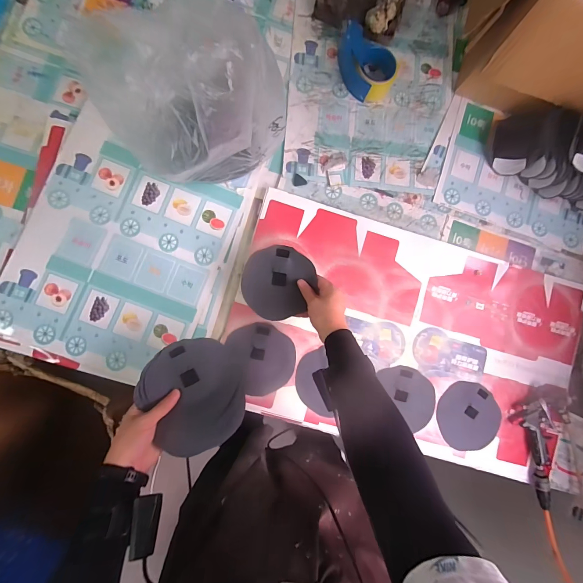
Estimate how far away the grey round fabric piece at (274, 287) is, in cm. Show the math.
Endpoints: (240, 283), (317, 283)
Physical span ~ 15.0 cm
Apparent span = 317 - 240 = 77 px
Focal length ~ 310 px
Depth = focal length * physical span / apparent span = 310 * 15.0 / 77 = 60.4 cm
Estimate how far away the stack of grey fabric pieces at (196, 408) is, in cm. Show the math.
Endpoints: (188, 338), (187, 458)
Physical span ~ 19.8 cm
Apparent span = sqrt((188 - 187)**2 + (458 - 338)**2) = 120 px
Depth = focal length * physical span / apparent span = 310 * 19.8 / 120 = 51.1 cm
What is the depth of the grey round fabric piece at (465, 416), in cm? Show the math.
Endpoints: (468, 381), (468, 451)
Physical span ~ 15.3 cm
Apparent span = 451 - 381 = 70 px
Depth = focal length * physical span / apparent span = 310 * 15.3 / 70 = 67.8 cm
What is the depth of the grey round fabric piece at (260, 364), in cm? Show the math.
Endpoints: (248, 324), (276, 391)
Physical span ~ 15.1 cm
Apparent span = sqrt((276 - 248)**2 + (391 - 324)**2) = 73 px
Depth = focal length * physical span / apparent span = 310 * 15.1 / 73 = 64.1 cm
